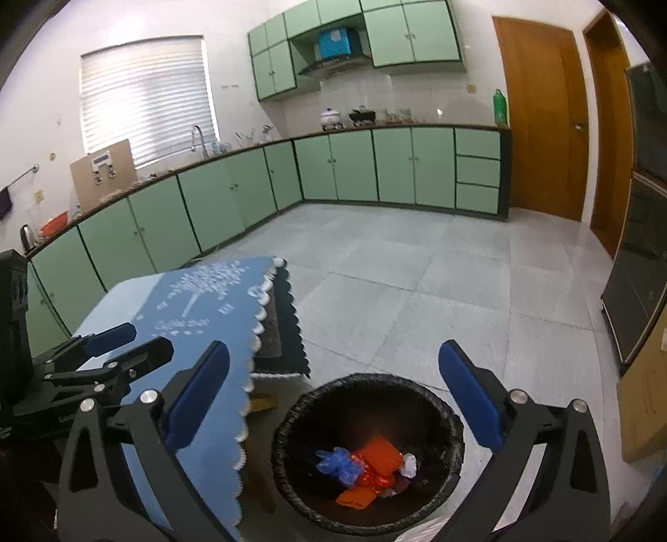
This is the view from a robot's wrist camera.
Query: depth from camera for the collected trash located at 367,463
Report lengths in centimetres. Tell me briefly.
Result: The collected trash located at 367,463 appears at a camera distance of 47.7 cm.
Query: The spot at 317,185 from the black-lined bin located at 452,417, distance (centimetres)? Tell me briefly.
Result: Going straight from the spot at 317,185 to the black-lined bin located at 452,417 covers 257.3 cm.
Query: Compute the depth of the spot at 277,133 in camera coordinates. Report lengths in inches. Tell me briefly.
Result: The spot at 277,133 has a depth from the camera of 112.9 in.
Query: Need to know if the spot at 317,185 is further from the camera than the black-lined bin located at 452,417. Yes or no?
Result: yes
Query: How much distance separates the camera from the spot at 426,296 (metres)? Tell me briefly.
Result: The distance between the lens and the spot at 426,296 is 1.159 m.
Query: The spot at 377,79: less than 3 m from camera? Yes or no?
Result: yes
